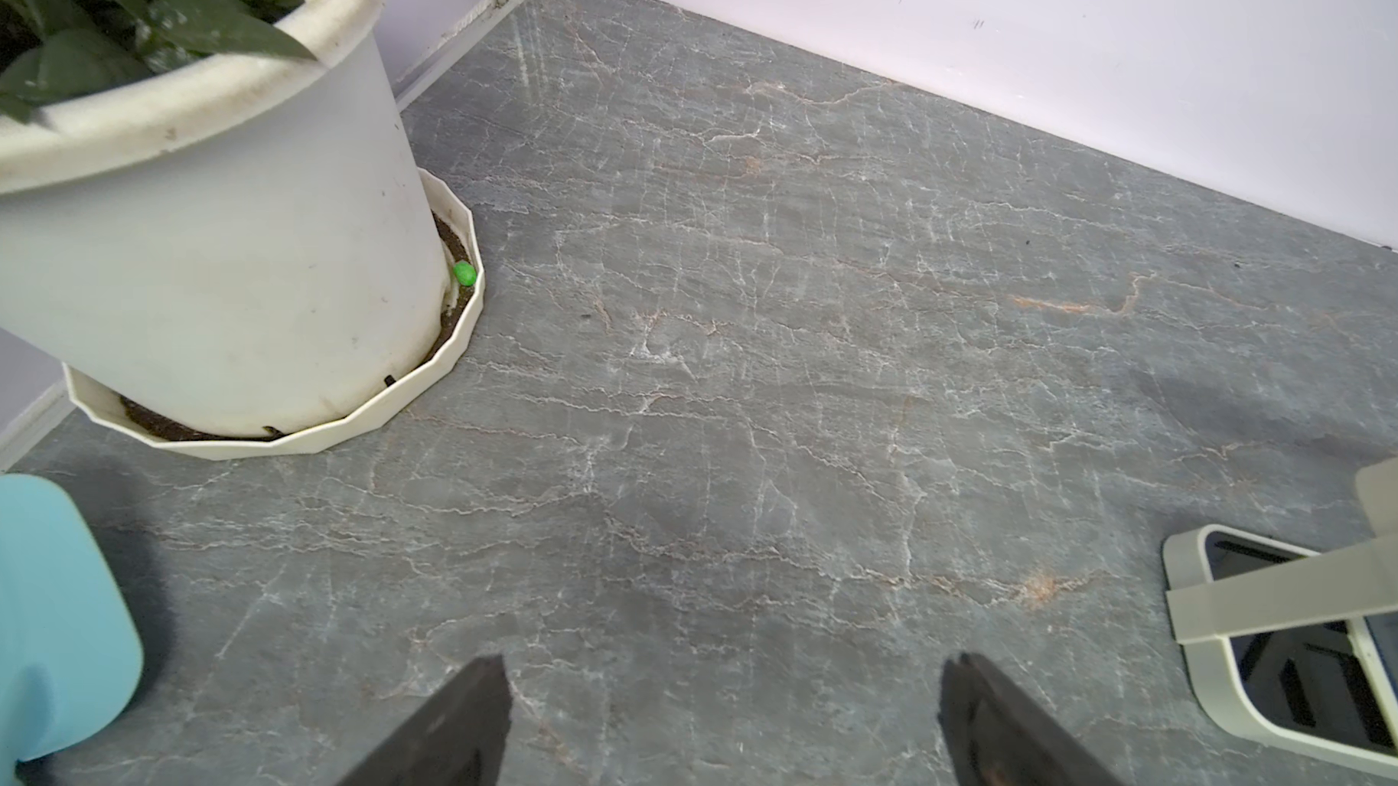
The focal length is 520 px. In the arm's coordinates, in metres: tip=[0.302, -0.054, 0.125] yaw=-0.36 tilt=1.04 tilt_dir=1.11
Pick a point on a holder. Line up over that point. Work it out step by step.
Holder: pixel (1286, 603)
Where the gripper would land: (665, 715)
Gap right in the picture ≈ 0.225 m
Gap up in the picture ≈ 0.032 m
Picture right, in the arm's axes = (cos(yaw), sin(yaw)) = (cos(-0.36), sin(-0.36)) = (0.936, -0.352)
Picture up, in the arm's axes = (-sin(yaw), cos(yaw)) = (0.352, 0.936)
Move = gap right × picture right + gap up × picture up = 0.225 × (0.936, -0.352) + 0.032 × (0.352, 0.936) = (0.222, -0.049) m
Target = tip + move = (0.302, -0.054) + (0.222, -0.049) = (0.524, -0.103) m
Length of the move = √(0.222² + (-0.049)²) = 0.227 m
Lined up already (within 0.02 m)? 0.227 ≥ 0.02, so no
